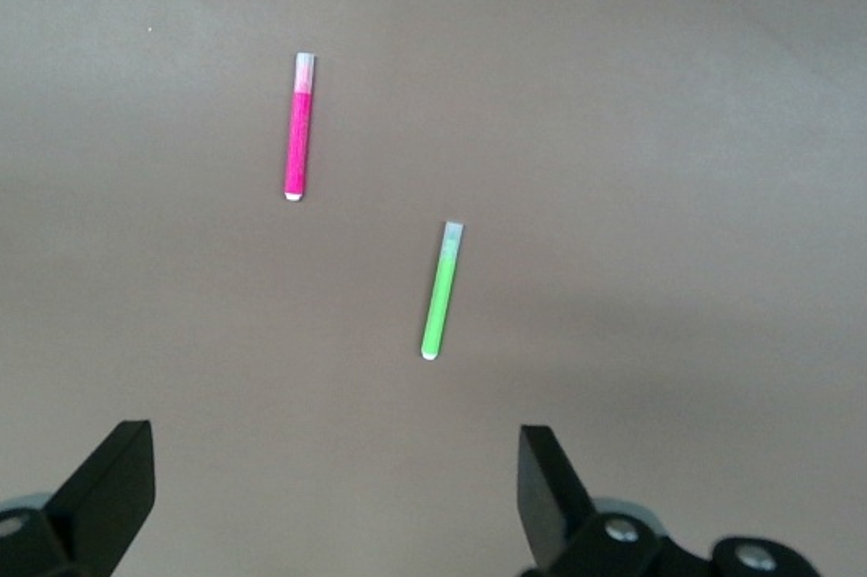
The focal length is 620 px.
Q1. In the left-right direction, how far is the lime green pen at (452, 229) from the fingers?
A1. Right by 0.079m.

